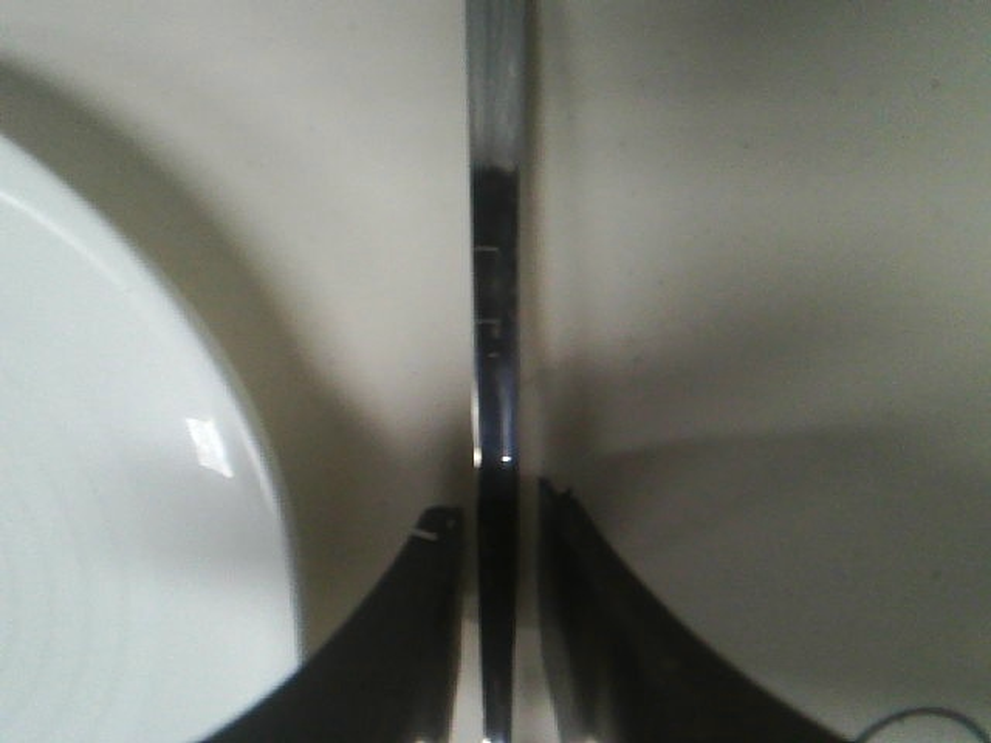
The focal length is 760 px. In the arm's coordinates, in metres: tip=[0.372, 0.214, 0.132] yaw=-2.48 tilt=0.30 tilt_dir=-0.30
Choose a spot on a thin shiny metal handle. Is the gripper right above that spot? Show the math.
Thin shiny metal handle: at (497, 581)
Where the gripper would land: (517, 546)
Error right in the image ≈ -0.004 m
Error up in the image ≈ -0.006 m
Image right, in the arm's axes = (cos(yaw), sin(yaw)) = (cos(-2.48), sin(-2.48)) = (-0.789, -0.614)
Image up, in the arm's axes = (-sin(yaw), cos(yaw)) = (0.614, -0.789)
Move = error right × image right + error up × image up = -0.004 × (-0.789, -0.614) + (-0.006) × (0.614, -0.789) = (-0.001, 0.007) m
New position = tip + move = (0.372, 0.214) + (-0.001, 0.007) = (0.371, 0.221) m
Length of the move = √((-0.001)² + 0.007²) = 0.007 m
Lined up (within 0.02 m)? 0.007 < 0.02, so yes
